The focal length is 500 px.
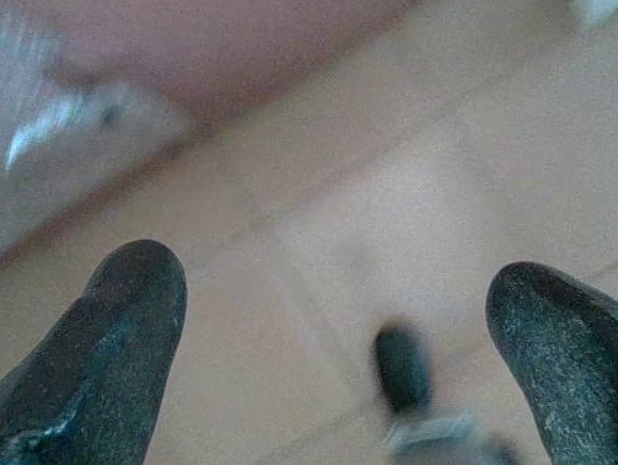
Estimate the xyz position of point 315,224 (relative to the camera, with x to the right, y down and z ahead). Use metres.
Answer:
(0.007, -0.011, 0.690)

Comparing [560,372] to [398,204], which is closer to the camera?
[560,372]

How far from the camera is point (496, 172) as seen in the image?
0.66 metres

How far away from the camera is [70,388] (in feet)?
0.20

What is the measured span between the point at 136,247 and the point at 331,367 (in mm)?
619

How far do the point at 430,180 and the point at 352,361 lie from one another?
0.27m

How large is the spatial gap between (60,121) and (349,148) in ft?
1.24

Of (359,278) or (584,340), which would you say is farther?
(359,278)

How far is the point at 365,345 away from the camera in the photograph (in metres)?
0.68

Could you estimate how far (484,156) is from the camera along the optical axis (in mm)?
664

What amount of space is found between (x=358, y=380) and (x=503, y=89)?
43.9 cm

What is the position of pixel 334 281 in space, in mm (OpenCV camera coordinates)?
(35, 68, 684)

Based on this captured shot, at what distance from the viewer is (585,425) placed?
7.2cm

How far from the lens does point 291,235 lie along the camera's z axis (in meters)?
0.69

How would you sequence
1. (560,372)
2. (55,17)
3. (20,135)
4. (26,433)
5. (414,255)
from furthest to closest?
1. (414,255)
2. (20,135)
3. (55,17)
4. (560,372)
5. (26,433)

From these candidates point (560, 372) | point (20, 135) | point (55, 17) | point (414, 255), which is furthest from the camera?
point (414, 255)

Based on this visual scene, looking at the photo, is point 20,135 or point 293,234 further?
point 293,234

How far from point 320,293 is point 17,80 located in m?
0.44

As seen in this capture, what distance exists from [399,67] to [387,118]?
71mm

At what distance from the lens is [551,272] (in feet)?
0.29

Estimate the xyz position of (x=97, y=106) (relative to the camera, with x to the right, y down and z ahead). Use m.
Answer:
(-0.183, -0.109, 0.429)

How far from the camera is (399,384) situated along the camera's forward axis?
639 mm

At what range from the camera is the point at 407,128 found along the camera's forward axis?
675mm
